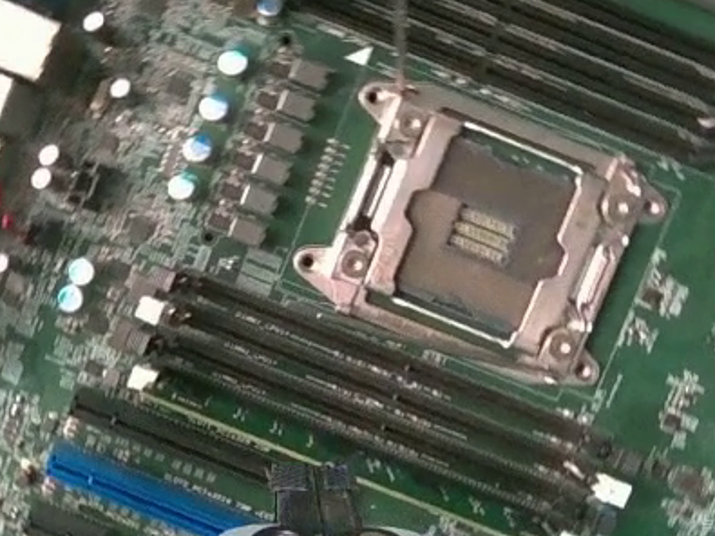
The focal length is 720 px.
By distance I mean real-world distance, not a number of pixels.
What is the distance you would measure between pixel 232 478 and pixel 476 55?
0.503 ft

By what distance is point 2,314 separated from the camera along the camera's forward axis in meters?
0.217

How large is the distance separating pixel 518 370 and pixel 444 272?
3.9 cm

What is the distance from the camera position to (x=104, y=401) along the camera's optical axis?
0.215 meters

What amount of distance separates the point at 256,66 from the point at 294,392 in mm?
103

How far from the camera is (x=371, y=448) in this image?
0.753ft

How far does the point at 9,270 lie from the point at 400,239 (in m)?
0.124

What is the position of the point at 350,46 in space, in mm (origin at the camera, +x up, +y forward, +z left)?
(69, 221, 2)

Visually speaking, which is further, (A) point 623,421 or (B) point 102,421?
(A) point 623,421

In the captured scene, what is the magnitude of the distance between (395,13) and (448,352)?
10.7 centimetres

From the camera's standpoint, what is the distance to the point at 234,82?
218 millimetres

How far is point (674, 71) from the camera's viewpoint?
229 mm

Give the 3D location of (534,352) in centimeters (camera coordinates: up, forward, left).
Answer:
(-2.6, 23.0, -5.4)

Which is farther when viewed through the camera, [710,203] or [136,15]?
[710,203]

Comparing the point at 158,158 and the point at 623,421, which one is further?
the point at 623,421

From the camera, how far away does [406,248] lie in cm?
22.5

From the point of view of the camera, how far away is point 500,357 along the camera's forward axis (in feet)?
0.757

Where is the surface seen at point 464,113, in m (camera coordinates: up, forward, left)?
(0.048, 0.225, -0.033)

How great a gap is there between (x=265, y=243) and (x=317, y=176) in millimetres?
27

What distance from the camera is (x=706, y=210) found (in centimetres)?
23.6

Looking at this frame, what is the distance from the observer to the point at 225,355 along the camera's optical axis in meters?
0.221
